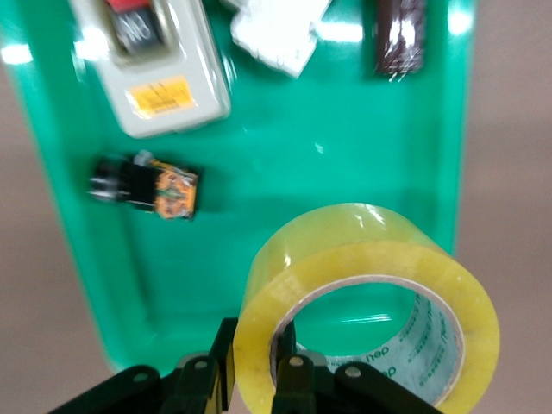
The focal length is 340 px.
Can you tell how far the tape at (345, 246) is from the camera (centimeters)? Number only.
12.3
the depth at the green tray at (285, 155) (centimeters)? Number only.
23.5
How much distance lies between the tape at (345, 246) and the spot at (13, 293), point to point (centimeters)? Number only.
28.4
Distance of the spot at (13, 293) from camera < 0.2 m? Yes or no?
No.
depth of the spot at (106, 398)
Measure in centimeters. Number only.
9.9
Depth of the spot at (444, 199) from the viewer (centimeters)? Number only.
22.2
